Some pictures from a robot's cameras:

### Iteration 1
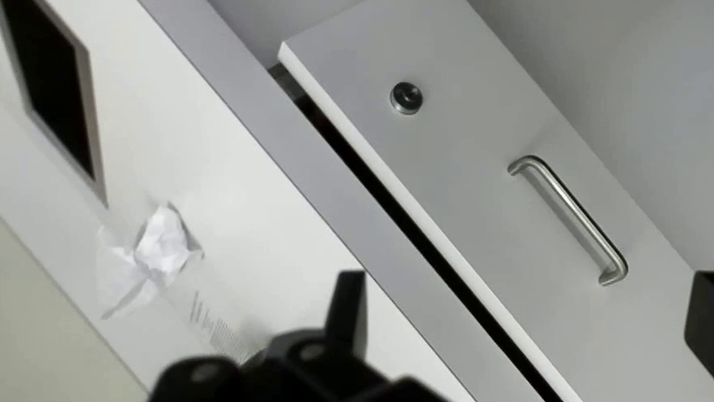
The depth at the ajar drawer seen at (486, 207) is 0.42 m.
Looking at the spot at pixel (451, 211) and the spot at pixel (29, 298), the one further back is the spot at pixel (29, 298).
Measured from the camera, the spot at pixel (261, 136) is 0.40 m away.
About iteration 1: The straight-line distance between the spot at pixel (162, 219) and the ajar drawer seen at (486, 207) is 0.34 m.

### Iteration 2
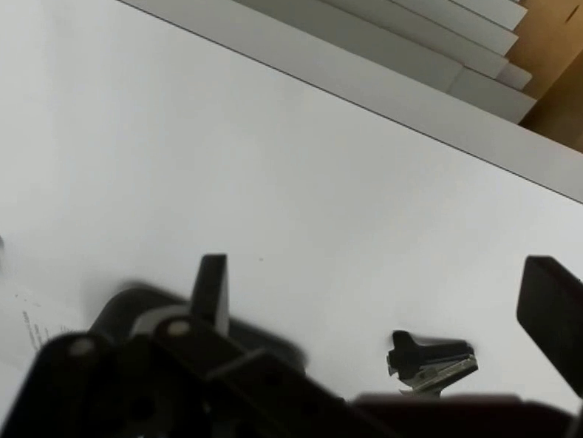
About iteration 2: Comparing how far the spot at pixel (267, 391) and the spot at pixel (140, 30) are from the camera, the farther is the spot at pixel (140, 30).
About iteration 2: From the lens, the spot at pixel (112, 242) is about 0.42 m away.

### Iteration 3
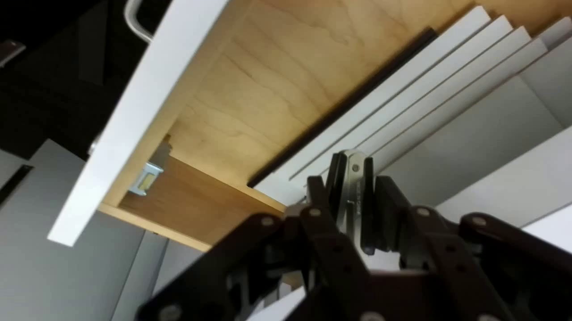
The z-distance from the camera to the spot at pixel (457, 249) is 0.10 m.
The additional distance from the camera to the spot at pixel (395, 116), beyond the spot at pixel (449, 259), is 0.20 m.
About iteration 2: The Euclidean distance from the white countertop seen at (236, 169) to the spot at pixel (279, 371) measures 0.23 m.
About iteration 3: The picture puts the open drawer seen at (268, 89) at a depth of 0.29 m.
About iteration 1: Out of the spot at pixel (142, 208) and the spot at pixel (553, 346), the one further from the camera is the spot at pixel (142, 208).
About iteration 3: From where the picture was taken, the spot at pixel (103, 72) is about 1.01 m away.
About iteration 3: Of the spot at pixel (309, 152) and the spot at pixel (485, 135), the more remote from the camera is the spot at pixel (309, 152).
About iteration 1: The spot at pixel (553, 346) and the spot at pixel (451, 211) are 0.12 m apart.
